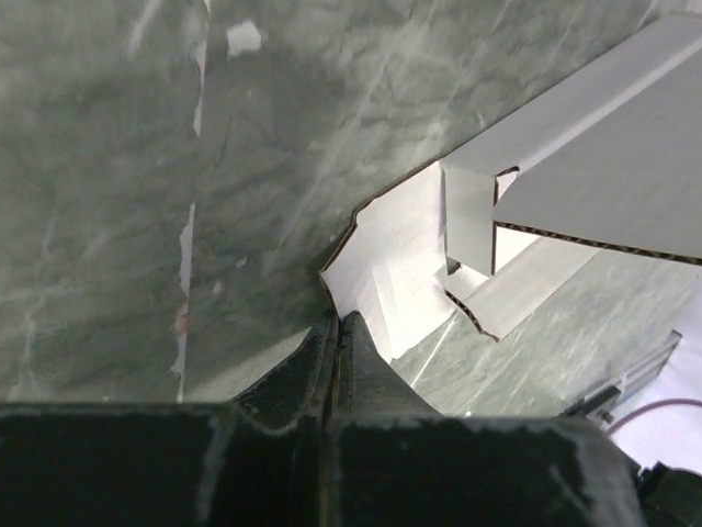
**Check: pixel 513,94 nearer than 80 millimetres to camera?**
Nope

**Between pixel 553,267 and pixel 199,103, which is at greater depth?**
Pixel 553,267

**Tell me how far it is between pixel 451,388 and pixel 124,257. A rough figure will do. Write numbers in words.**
One hundred eighty-five millimetres

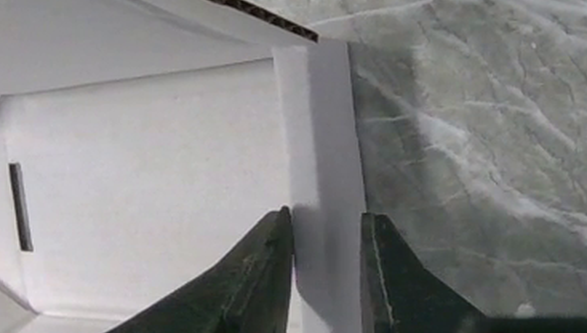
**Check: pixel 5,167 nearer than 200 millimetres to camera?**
Nope

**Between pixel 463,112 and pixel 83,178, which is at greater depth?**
Pixel 83,178

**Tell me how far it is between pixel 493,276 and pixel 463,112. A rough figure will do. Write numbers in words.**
Thirty-eight millimetres

